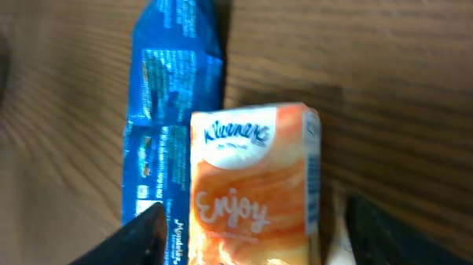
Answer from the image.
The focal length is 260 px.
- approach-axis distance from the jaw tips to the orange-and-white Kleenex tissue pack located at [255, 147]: 1 centimeter
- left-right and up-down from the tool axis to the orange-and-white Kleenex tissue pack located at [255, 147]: right: 3 mm and up: 25 mm
